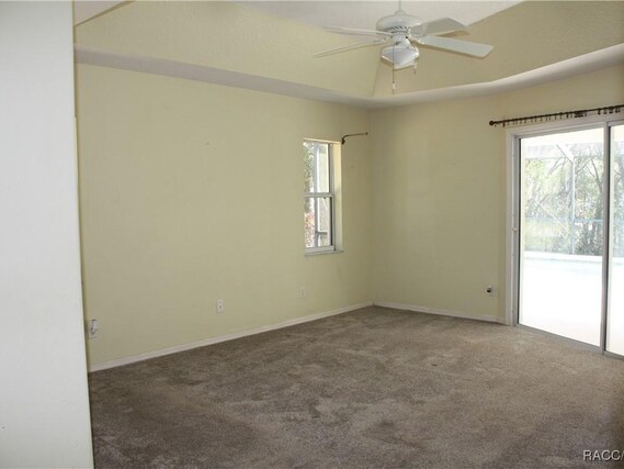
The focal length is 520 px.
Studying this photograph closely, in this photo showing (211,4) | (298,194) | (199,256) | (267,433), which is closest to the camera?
(267,433)

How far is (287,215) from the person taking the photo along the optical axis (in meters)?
5.64

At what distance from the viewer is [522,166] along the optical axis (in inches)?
213

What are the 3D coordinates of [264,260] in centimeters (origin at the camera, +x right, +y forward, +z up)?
(-49, 542, -27)

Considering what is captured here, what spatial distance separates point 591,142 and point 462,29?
2371mm

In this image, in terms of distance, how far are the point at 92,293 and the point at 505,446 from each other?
3.17 metres

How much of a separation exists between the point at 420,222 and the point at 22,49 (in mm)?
5313

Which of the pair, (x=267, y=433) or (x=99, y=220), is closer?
(x=267, y=433)

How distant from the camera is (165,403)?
3.50 m

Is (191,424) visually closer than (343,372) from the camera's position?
Yes

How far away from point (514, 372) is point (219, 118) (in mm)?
3401

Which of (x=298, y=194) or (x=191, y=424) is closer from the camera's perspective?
(x=191, y=424)

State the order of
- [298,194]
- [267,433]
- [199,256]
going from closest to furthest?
[267,433]
[199,256]
[298,194]

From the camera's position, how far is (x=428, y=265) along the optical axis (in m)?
6.14

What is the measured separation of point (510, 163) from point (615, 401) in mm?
2719

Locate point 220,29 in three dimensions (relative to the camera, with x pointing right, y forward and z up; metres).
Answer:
(-0.72, 4.14, 1.63)

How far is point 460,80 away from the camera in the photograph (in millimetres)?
5093

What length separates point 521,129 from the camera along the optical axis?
5.28 m

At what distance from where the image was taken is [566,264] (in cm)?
498

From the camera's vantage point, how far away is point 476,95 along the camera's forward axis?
219 inches

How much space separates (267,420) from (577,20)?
363 cm

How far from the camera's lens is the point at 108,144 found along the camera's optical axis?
4.22m

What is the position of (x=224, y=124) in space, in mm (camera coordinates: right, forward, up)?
(-840, 4999, 1051)
